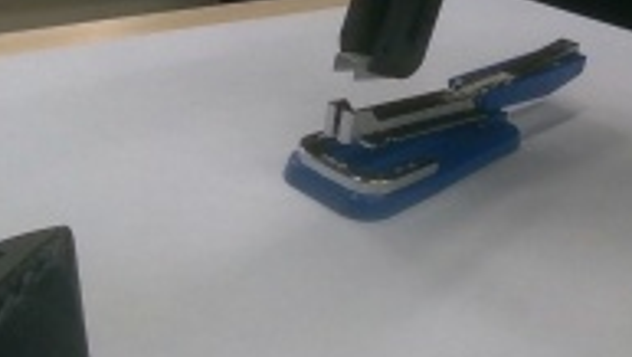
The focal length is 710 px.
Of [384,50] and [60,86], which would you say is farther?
[60,86]

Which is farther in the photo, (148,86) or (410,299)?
(148,86)

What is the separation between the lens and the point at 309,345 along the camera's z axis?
229mm

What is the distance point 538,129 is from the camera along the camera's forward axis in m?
0.408

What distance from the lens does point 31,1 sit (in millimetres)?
1669

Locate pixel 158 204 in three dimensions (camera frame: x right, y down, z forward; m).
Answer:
(-0.064, 0.011, 0.294)

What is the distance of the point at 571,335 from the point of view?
0.246 m

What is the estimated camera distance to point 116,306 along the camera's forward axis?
0.237m

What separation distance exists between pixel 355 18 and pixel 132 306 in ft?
0.501

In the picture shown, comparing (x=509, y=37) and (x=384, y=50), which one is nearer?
(x=384, y=50)

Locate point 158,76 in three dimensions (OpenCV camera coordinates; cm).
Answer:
(-8.9, -5.8, 41.3)

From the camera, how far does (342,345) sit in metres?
0.231

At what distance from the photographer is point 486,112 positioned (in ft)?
1.206

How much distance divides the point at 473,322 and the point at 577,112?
23.6 cm

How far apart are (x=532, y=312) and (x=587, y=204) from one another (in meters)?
0.100

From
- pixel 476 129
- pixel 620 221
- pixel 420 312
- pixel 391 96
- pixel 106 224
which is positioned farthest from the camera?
pixel 391 96

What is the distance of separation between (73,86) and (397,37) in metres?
0.186

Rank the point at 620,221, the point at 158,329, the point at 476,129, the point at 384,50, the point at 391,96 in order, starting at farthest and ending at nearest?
the point at 391,96 → the point at 476,129 → the point at 620,221 → the point at 384,50 → the point at 158,329

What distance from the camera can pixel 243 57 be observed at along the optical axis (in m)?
0.456

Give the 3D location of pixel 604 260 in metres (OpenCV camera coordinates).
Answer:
(0.121, 0.034, 0.292)

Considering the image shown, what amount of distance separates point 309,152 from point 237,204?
0.041 metres

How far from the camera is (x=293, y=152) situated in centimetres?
32.7

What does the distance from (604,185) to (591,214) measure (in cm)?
3.7
